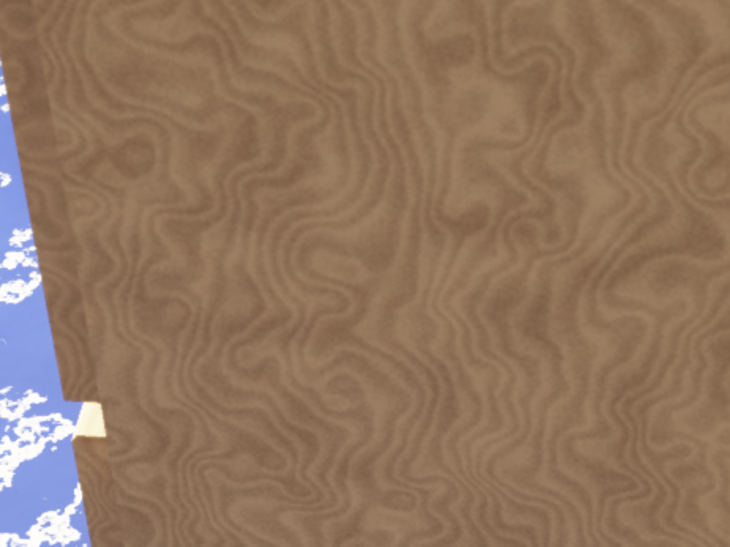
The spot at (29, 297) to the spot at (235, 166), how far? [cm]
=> 60.1 cm.
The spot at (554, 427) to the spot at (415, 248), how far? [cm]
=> 5.1 cm.
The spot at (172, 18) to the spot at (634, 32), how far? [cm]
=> 7.5 cm.
